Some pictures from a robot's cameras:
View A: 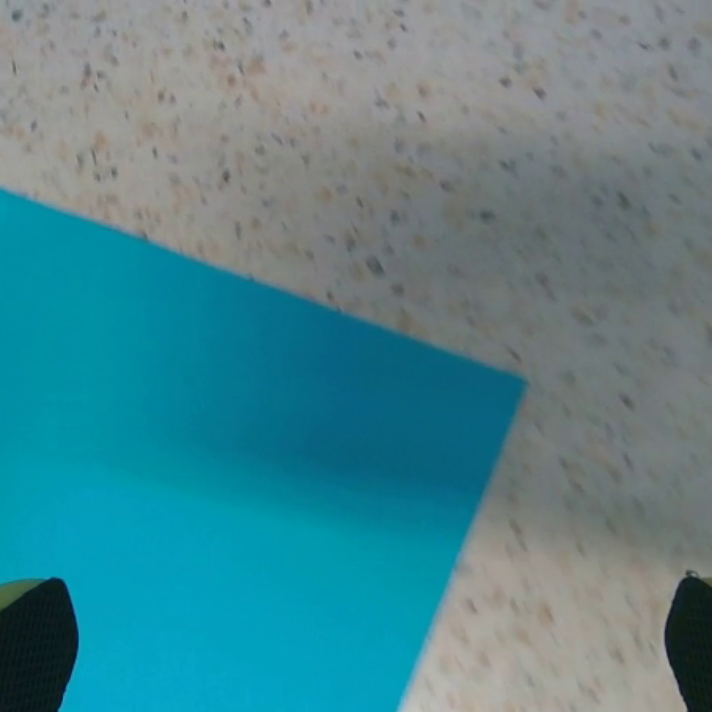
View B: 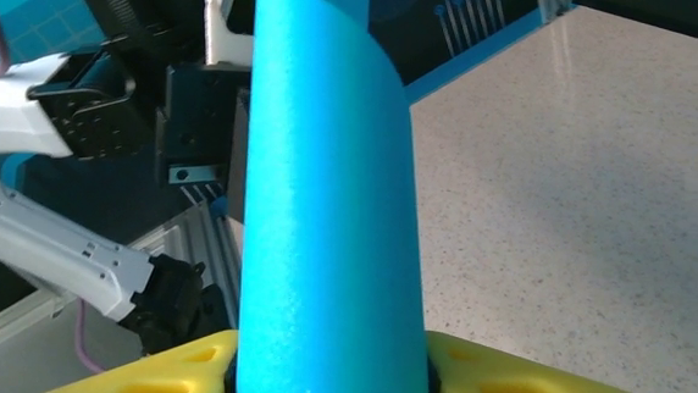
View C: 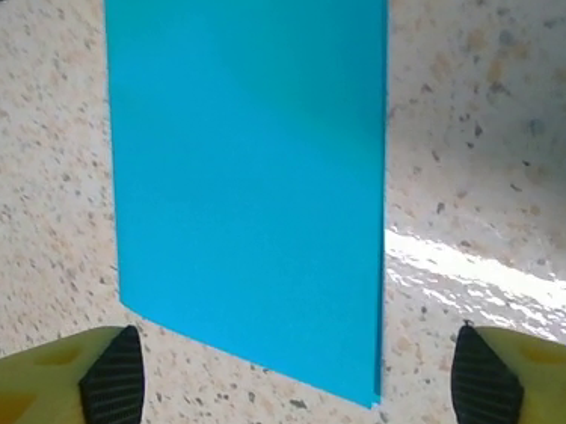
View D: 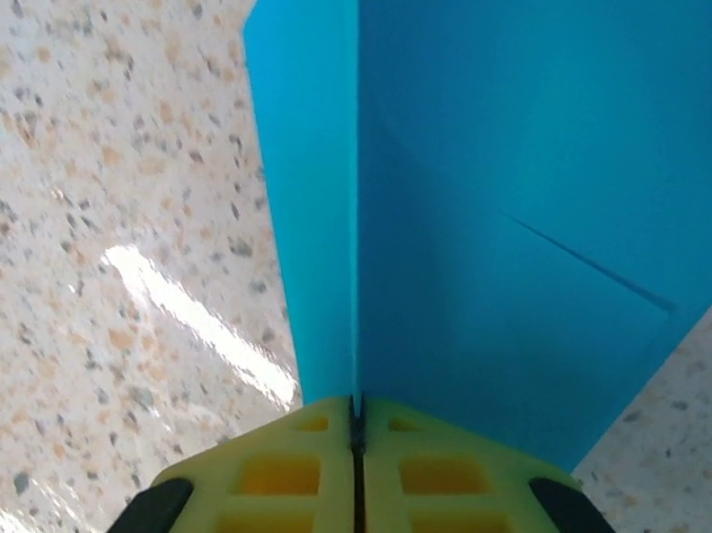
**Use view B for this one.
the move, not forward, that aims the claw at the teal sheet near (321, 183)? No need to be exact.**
Adjust 0cm left and 4cm up.

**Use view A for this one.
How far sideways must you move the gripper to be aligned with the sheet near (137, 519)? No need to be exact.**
For the sheet near (137, 519): 6cm left.

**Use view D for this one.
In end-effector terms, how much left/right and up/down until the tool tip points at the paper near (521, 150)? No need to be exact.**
It needs 3cm right and 4cm up.

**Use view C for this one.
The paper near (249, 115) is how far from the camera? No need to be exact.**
It's roughly 16cm from the lens.

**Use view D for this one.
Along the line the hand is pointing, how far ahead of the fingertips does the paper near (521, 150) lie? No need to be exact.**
Roughly 2cm ahead of the tips.

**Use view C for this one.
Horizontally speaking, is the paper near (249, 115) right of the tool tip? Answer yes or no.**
no

